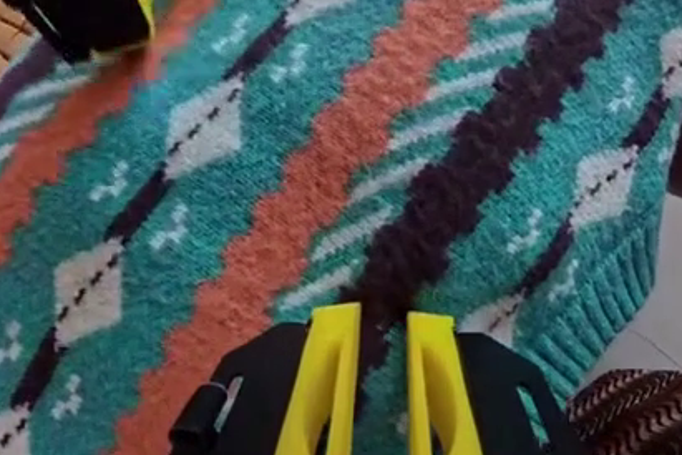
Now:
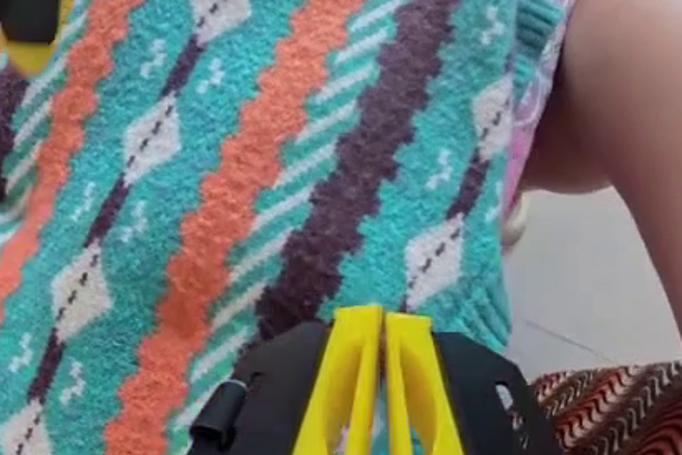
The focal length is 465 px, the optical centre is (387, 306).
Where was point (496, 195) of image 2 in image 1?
[671, 137]
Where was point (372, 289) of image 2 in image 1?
[540, 191]
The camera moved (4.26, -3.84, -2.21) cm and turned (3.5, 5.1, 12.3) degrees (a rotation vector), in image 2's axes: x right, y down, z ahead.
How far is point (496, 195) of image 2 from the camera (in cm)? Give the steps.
Match in image 1: (671, 137)
Lens distortion: too large to triangulate
Estimated depth ≈ 21.8 cm
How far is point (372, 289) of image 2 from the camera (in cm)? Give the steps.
Match in image 1: (540, 191)
Lens distortion: too large to triangulate
Estimated depth ≈ 20.9 cm
